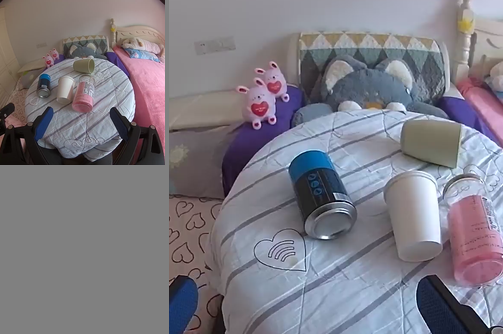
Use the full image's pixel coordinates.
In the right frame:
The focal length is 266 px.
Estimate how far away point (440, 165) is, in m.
0.422
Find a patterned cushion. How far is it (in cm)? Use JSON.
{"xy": [371, 47], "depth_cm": 102.1}
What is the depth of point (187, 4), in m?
1.089
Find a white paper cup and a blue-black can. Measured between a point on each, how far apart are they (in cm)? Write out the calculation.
White paper cup: pixel (413, 216), depth ≈ 28.2 cm
Blue-black can: pixel (321, 193), depth ≈ 30.9 cm
Offset across the image ≈ 10.7 cm
Depth offset = 30.9 - 28.2 = 2.7 cm
Distance = √(offset across the image² + depth offset²) = √(10.7² + 2.7²) = 11.0 cm
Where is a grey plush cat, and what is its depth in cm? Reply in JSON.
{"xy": [371, 89], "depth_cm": 96.7}
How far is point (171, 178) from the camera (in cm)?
106.5
